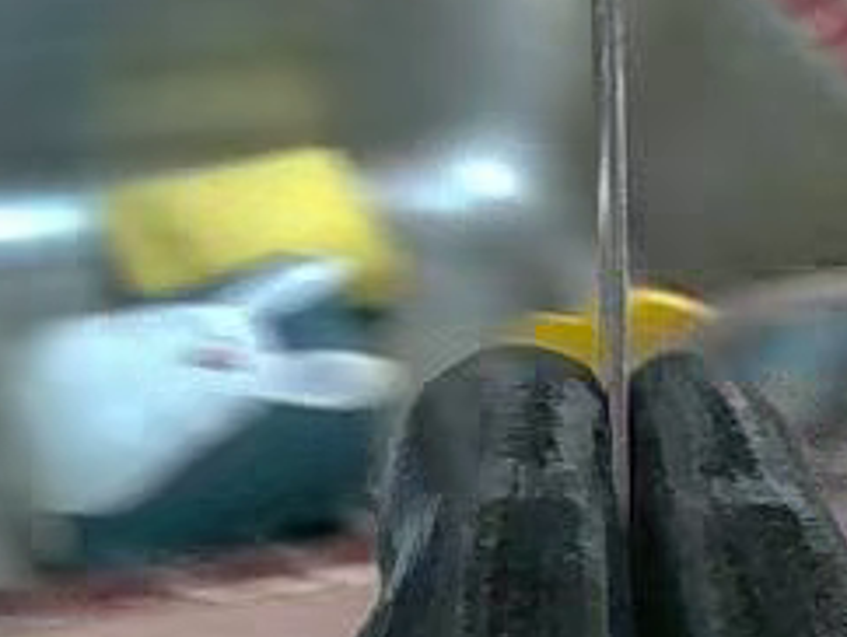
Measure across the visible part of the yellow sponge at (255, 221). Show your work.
Physical size ≈ 9.8 cm
Opposite edges: (106, 214), (382, 227)
Size in pixels = √((382 − 106)² + (227 − 214)²) = 276 px
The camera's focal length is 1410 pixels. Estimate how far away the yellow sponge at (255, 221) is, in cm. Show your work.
Distance from the camera = focal length × physical size ÷ size in pixels = 1410 × 9.8 ÷ 276 = 50.1 cm
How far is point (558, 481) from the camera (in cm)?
8.0
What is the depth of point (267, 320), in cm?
39.9
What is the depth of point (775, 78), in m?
0.438
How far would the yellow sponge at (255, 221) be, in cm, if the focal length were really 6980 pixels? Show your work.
Distance from the camera = focal length × physical size ÷ size in pixels = 6980 × 9.8 ÷ 276 = 247.8 cm
